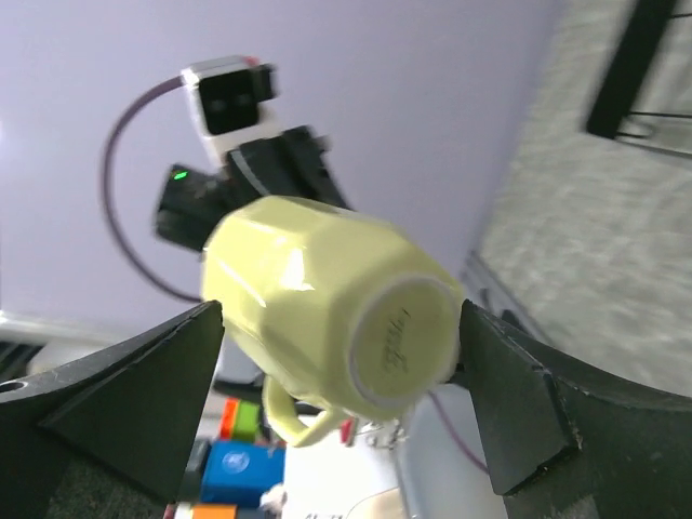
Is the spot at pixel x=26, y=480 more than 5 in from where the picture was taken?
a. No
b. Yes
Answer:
a
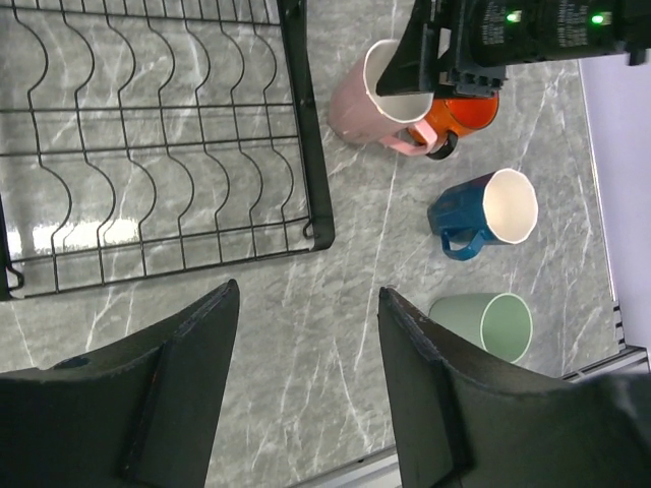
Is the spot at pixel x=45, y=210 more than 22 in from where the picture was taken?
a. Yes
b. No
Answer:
b
